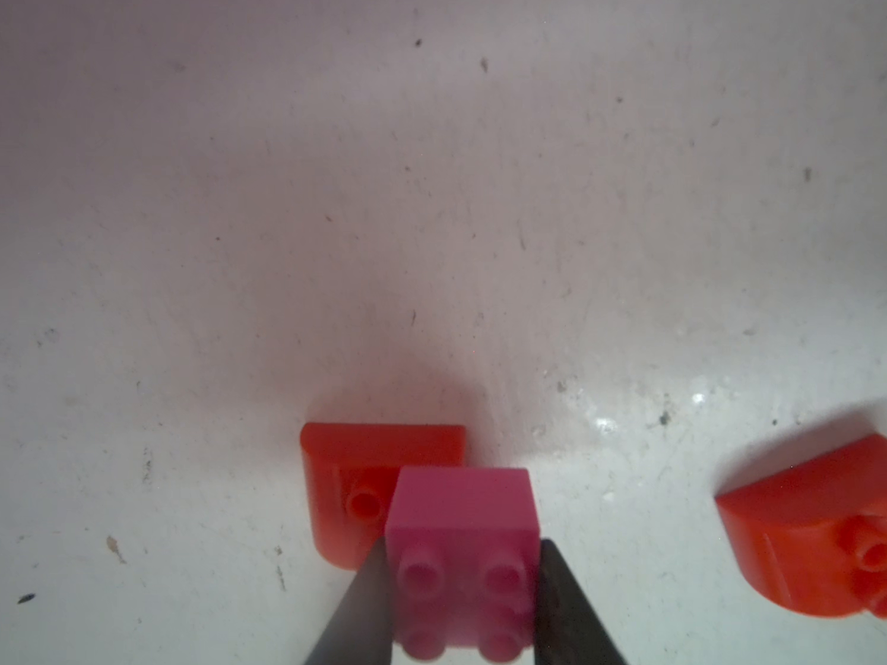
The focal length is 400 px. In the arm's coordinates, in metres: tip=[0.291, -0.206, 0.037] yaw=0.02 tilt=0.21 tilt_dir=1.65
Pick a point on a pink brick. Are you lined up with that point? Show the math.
Pink brick: at (463, 509)
Going straight down, the gripper lands at: (457, 561)
Error right in the picture ≈ 0.001 m
Error up in the picture ≈ 0.019 m
Picture right, in the arm's axes = (cos(yaw), sin(yaw)) = (cos(0.02), sin(0.02)) = (1.000, 0.020)
Picture up, in the arm's axes = (-sin(yaw), cos(yaw)) = (-0.020, 1.000)
Move = error right × picture right + error up × picture up = 0.001 × (1.000, 0.020) + 0.019 × (-0.020, 1.000) = (0.001, 0.019) m
Goal = tip + move = (0.291, -0.206) + (0.001, 0.019) = (0.292, -0.187) m
Length of the move = √(0.001² + 0.019²) = 0.019 m
Lined up (within 0.02 m)? 0.019 < 0.02, so yes
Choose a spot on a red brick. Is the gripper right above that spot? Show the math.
Red brick: at (341, 479)
Going straight down, the gripper lands at: (457, 561)
Error right in the picture ≈ -0.031 m
Error up in the picture ≈ 0.013 m
Picture right, in the arm's axes = (cos(yaw), sin(yaw)) = (cos(0.02), sin(0.02)) = (1.000, 0.020)
Picture up, in the arm's axes = (-sin(yaw), cos(yaw)) = (-0.020, 1.000)
Move = error right × picture right + error up × picture up = -0.031 × (1.000, 0.020) + 0.013 × (-0.020, 1.000) = (-0.031, 0.012) m
Goal = tip + move = (0.291, -0.206) + (-0.031, 0.012) = (0.260, -0.194) m
Length of the move = √((-0.031)² + 0.012²) = 0.033 m
Lined up (within 0.02 m)? 0.033 ≥ 0.02, so no
